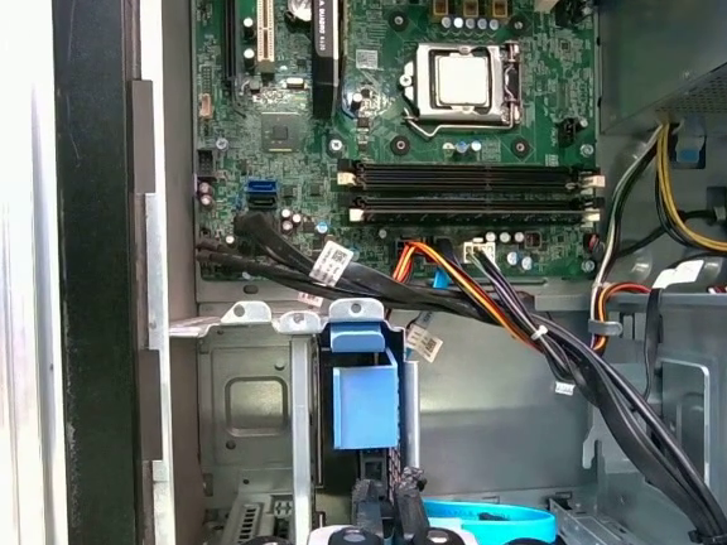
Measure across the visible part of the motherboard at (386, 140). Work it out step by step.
Real size ~ 24.6 cm
Edges: (195, 140), (595, 140)
Apparent size = 595 - 195 = 400 px
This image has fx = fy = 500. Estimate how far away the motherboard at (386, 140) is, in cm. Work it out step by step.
Depth = focal length * real size / apparent size = 500 * 24.6 / 400 = 30.8 cm
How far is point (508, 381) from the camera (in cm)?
33.0
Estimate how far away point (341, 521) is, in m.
0.17
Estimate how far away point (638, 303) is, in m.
0.27
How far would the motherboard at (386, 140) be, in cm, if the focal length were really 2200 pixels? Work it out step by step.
Depth = focal length * real size / apparent size = 2200 * 24.6 / 400 = 135.3 cm
